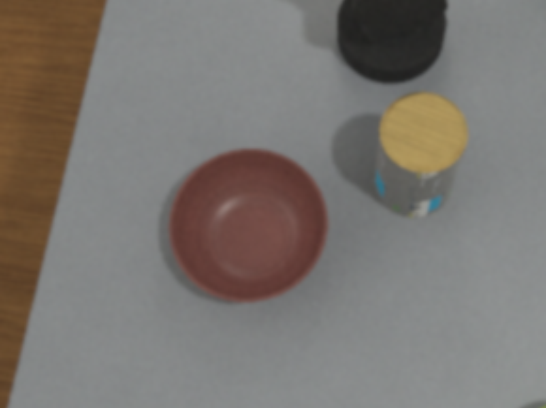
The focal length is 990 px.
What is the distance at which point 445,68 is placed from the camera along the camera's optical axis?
0.885m

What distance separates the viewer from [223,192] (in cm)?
85.0

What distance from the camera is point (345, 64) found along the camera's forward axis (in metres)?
0.892

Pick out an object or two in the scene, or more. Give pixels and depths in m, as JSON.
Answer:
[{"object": "bowl", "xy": [247, 224], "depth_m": 0.848}, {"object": "can", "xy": [418, 153], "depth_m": 0.733}]

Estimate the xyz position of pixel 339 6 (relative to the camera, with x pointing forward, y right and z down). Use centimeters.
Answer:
(87.6, 6.0, -17.7)

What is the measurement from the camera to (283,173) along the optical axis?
83.7 centimetres

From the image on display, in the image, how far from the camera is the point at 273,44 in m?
0.903

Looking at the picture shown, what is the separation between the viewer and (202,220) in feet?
2.768

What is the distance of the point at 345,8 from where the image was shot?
2.857 feet

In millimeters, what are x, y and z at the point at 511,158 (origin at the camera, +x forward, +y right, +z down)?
(855, 206, -39)

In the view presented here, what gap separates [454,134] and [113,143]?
0.315 meters

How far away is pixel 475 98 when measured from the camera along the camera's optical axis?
87.4cm
